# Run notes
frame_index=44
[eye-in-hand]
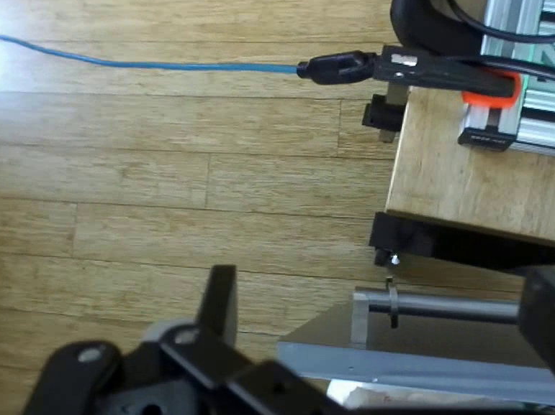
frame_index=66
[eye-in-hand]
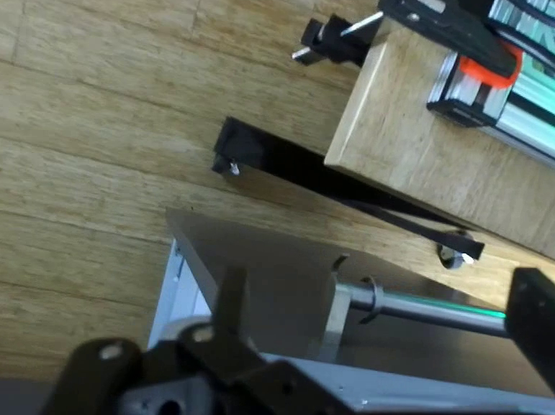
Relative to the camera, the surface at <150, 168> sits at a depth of 40.5 in.
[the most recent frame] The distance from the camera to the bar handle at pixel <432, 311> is 11.8 in.
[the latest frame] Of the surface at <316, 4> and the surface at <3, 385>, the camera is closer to the surface at <3, 385>.
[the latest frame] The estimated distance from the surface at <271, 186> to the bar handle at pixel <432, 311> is 31.8 in.
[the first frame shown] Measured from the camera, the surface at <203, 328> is 4.7 in away.
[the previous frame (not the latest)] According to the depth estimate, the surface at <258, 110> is 47.2 in from the camera.
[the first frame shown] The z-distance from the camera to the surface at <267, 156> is 46.7 in.
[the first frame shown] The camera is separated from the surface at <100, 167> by 48.9 in.
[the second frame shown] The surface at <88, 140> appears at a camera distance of 39.1 in.
